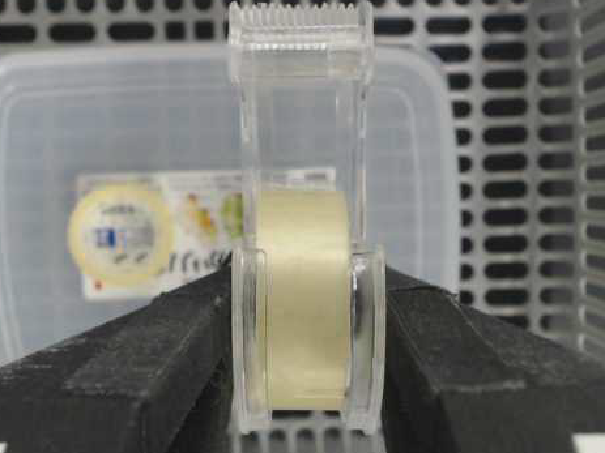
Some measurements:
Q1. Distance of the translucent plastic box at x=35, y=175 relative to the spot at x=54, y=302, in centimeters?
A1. That's roughly 5.4 cm.

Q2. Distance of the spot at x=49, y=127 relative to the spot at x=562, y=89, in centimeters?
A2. That's roughly 25.5 cm.

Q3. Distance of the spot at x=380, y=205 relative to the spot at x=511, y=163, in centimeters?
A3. That's roughly 12.0 cm.

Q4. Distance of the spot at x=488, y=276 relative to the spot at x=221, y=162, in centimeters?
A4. That's roughly 17.4 cm.

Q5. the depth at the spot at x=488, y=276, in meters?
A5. About 0.449 m from the camera.

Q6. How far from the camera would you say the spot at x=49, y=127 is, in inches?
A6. Roughly 13.8 in.

